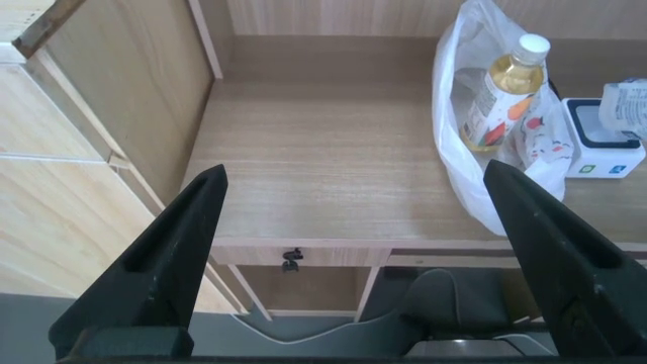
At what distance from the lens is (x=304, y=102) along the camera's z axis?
59.1 cm

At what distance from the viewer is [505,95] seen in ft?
1.428

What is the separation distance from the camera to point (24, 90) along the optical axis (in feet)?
0.959

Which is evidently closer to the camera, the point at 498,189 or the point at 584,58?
the point at 498,189

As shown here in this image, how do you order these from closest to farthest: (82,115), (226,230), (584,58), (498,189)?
(498,189) → (82,115) → (226,230) → (584,58)

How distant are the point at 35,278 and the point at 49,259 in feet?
0.606

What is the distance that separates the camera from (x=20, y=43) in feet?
0.858

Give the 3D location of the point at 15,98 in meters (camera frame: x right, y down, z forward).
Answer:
(-0.283, -0.084, 0.301)

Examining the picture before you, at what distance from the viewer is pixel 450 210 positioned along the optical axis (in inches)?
18.60

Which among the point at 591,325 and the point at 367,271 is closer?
the point at 591,325

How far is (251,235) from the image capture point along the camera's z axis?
0.445m

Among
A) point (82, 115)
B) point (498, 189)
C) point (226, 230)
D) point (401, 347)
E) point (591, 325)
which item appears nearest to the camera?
point (591, 325)

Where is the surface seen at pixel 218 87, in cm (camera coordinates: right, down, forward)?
(-19.3, -18.8, 61.0)

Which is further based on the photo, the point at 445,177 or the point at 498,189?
the point at 445,177

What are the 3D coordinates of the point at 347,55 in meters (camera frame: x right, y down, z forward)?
(0.049, -0.273, 0.672)

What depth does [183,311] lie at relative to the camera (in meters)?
0.094

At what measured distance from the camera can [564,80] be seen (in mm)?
644

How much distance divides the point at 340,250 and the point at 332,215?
0.081m

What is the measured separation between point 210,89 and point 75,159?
0.973ft

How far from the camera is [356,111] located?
58.0cm

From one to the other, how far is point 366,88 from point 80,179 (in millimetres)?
469

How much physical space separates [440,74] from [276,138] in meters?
0.265

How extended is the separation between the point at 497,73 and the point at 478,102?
0.054 metres
